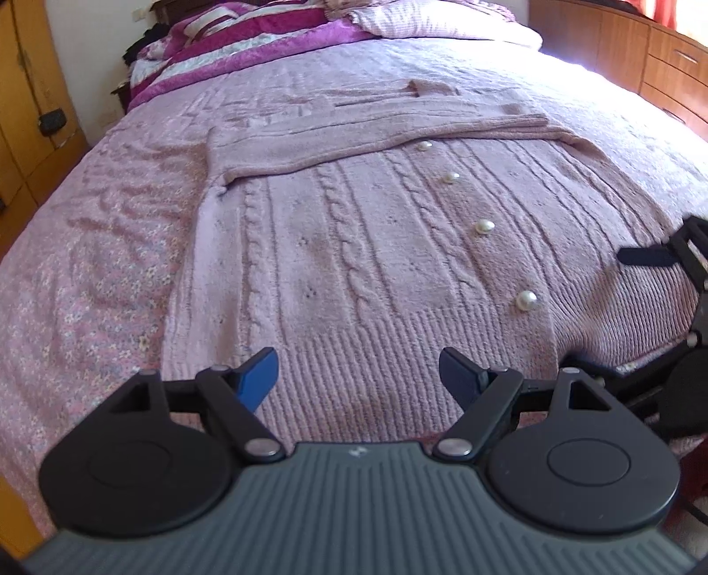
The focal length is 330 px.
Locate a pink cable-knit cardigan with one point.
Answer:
(354, 247)

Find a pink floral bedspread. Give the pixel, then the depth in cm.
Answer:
(89, 288), 23.7 cm

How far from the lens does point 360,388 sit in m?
0.17

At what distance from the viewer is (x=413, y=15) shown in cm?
101.4

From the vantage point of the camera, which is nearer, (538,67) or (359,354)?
(359,354)

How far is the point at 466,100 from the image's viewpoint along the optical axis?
40.6 cm

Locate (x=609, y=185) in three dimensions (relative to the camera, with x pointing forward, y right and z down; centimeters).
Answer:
(27.1, 27.2, -9.4)

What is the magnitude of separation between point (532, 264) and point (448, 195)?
92 millimetres

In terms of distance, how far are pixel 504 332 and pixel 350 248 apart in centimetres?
11.8

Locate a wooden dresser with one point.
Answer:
(641, 48)

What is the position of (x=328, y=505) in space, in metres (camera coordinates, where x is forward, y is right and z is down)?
(0.044, -0.005, 0.039)

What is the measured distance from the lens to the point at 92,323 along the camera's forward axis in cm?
20.5

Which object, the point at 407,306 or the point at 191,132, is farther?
the point at 191,132

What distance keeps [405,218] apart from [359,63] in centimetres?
69.7

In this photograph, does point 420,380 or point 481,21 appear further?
point 481,21

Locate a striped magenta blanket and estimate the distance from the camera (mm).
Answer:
[230,40], 1255 mm

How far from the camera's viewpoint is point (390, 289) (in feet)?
0.67

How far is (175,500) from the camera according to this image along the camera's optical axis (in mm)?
39

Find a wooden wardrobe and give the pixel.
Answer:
[26,110]

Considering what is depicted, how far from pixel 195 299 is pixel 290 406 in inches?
4.07

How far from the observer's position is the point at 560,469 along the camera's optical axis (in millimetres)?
46

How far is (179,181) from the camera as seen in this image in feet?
1.16
